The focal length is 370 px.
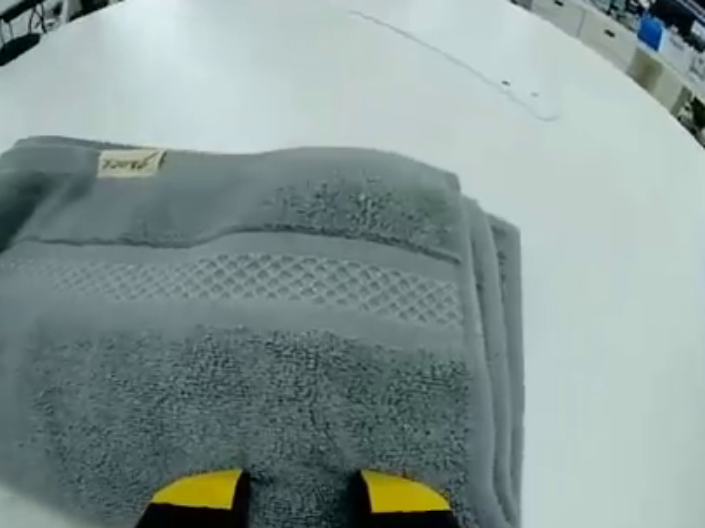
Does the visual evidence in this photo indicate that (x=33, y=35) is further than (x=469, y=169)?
Yes

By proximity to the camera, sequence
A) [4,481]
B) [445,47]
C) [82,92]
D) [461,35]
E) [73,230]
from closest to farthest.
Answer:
[4,481], [73,230], [82,92], [445,47], [461,35]

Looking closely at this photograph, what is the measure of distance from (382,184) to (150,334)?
10.6cm

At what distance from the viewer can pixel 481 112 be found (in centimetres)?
27.6

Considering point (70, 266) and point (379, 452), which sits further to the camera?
point (70, 266)

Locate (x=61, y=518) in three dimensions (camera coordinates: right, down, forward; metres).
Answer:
(-0.105, 0.094, 0.079)

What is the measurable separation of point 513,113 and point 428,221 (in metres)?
0.218

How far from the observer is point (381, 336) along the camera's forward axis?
12.0 centimetres

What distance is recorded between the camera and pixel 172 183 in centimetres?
15.6

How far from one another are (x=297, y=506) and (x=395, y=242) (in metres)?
0.099

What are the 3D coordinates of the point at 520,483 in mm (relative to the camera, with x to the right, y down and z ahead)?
(71, 84, 117)

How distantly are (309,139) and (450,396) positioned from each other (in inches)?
6.72

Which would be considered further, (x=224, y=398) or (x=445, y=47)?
(x=445, y=47)

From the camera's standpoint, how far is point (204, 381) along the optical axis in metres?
0.108

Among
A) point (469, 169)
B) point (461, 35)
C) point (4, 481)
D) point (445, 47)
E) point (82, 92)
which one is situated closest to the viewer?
point (4, 481)

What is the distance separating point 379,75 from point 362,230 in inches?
8.37

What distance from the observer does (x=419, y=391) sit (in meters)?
0.112

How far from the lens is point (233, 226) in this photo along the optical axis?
14.0cm

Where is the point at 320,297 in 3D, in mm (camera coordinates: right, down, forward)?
(-11, 12, 125)

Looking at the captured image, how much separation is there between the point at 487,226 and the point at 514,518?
0.124 meters

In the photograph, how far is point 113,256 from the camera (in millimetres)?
135

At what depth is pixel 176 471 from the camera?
0.309ft

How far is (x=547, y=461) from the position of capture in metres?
0.126
